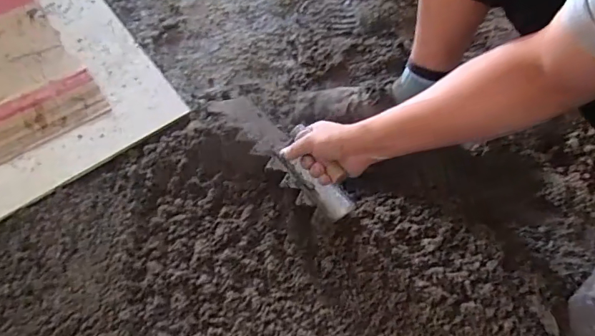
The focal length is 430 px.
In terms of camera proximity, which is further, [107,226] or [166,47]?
[166,47]

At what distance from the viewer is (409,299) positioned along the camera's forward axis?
1.990ft

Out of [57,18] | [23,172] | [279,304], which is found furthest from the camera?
[57,18]

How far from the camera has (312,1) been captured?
95.8 centimetres

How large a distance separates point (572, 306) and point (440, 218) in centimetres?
20.8

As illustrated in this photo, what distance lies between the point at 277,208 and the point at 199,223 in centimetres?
12.0

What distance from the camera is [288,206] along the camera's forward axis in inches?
25.83

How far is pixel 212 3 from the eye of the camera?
930mm

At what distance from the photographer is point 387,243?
2.109 feet

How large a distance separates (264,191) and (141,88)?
0.294 meters

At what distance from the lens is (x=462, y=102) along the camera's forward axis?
0.478 metres

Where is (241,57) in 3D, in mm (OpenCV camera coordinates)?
(-114, -224, 861)

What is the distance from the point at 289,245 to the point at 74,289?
0.303 m

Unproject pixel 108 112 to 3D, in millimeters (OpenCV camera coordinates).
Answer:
(-322, -95, 717)

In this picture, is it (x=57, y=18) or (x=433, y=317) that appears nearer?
(x=433, y=317)

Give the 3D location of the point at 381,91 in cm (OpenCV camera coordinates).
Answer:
(13.7, -12.5, 69.7)

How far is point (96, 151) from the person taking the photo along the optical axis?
68.4 cm

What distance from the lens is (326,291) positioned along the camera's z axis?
60.7 centimetres

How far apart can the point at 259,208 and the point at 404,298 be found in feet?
0.803

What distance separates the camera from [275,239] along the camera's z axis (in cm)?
63.6

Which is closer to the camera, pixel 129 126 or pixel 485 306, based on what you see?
pixel 485 306

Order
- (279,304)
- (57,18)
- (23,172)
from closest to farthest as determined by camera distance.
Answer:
1. (279,304)
2. (23,172)
3. (57,18)

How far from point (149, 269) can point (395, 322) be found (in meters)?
0.351
